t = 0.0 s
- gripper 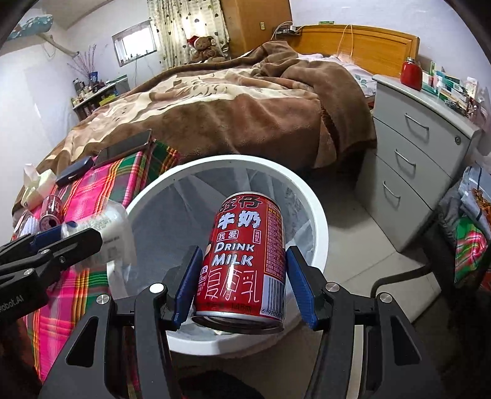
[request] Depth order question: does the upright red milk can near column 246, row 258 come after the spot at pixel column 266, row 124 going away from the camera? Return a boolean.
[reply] false
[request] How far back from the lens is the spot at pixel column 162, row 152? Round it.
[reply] 16 in
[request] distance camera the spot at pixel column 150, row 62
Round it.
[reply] 71 in
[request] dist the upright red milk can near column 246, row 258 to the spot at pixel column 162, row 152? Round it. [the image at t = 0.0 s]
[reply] 16 in
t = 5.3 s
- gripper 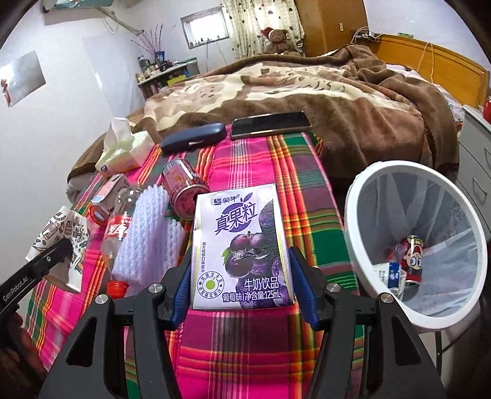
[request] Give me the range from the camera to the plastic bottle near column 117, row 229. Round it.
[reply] 7 in
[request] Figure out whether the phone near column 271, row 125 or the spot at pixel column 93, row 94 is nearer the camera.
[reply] the phone near column 271, row 125
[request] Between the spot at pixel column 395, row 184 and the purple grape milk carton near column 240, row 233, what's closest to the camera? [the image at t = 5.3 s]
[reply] the purple grape milk carton near column 240, row 233
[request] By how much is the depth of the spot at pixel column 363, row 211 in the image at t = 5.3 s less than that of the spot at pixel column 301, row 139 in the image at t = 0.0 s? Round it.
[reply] 14 in
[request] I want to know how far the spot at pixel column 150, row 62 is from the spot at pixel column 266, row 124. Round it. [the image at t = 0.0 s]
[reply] 94 in
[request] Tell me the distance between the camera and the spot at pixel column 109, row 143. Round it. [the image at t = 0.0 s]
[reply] 19 in
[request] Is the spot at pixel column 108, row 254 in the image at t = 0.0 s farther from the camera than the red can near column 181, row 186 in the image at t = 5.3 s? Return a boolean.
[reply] false
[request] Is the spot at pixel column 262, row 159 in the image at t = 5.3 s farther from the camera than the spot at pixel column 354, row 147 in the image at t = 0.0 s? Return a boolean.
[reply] false
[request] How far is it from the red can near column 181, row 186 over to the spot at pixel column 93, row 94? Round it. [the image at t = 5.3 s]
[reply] 75 in
